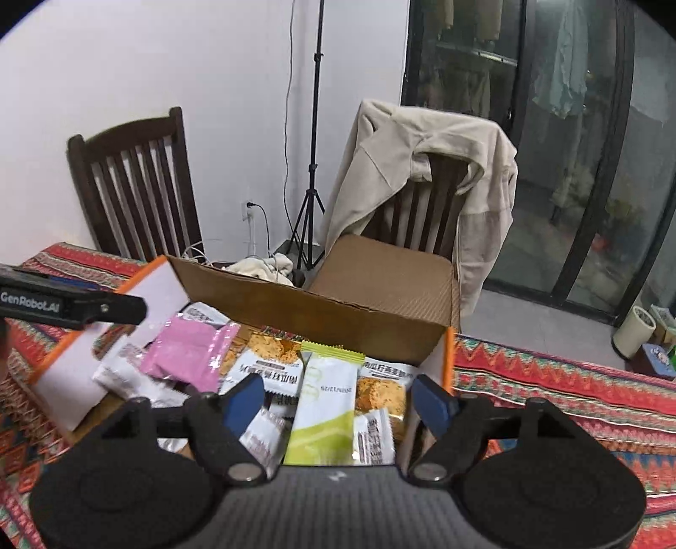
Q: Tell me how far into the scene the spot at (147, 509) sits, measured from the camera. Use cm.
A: About 3.5 cm from the camera.
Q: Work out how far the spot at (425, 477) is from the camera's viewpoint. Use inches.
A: Approximately 2.0 in.
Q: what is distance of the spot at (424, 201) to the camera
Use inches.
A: It's roughly 36.3 in from the lens.
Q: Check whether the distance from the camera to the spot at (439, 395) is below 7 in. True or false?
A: true
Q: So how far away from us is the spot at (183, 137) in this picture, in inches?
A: I'd estimate 32.6 in.
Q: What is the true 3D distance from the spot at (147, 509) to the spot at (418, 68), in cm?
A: 171.2 cm
